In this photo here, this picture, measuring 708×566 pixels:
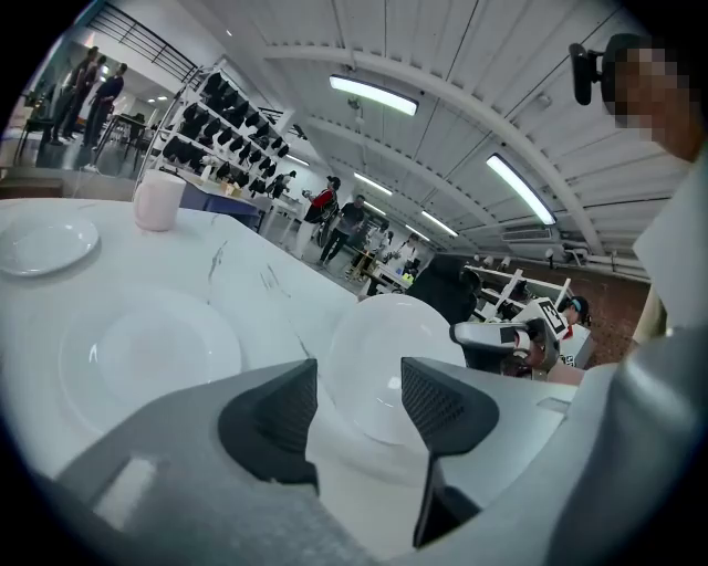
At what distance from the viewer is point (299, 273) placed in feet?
1.369

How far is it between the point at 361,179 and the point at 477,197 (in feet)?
10.368

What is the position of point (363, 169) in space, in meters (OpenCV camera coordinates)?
(0.191, -3.164, 4.391)

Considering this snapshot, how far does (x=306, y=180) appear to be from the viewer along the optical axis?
4716 millimetres

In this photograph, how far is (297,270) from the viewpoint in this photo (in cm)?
43.0

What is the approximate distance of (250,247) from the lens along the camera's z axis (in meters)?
0.383

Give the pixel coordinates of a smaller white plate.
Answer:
[40,244]

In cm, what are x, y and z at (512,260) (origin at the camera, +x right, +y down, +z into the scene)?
(360.7, -40.8, 304.3)

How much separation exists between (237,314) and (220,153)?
278.0 centimetres

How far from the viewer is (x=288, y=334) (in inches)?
8.10

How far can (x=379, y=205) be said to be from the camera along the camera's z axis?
486.9 centimetres

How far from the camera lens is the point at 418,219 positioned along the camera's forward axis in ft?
15.481

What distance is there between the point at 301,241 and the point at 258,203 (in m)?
1.087

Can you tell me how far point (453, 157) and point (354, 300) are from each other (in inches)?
119.11

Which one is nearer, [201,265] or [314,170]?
[201,265]

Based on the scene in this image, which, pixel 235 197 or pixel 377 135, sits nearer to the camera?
pixel 235 197

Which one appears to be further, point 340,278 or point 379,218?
point 379,218

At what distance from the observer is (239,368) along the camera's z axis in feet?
0.407
